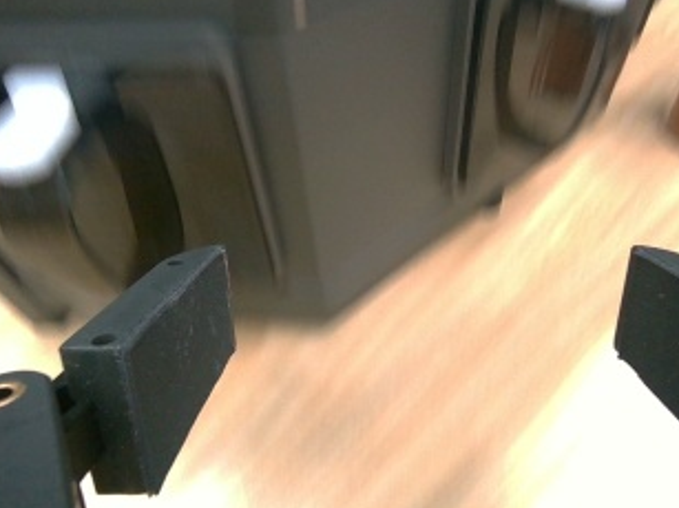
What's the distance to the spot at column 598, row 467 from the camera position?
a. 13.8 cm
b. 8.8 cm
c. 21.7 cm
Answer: a.
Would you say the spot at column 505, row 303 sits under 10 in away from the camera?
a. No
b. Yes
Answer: b.
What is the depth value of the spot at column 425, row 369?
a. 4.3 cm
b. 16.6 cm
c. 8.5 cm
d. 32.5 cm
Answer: b.
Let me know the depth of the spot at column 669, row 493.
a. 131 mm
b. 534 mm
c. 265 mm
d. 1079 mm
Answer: a.
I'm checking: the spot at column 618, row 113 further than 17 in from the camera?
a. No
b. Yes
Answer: a.
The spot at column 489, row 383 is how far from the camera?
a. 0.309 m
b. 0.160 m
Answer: b.
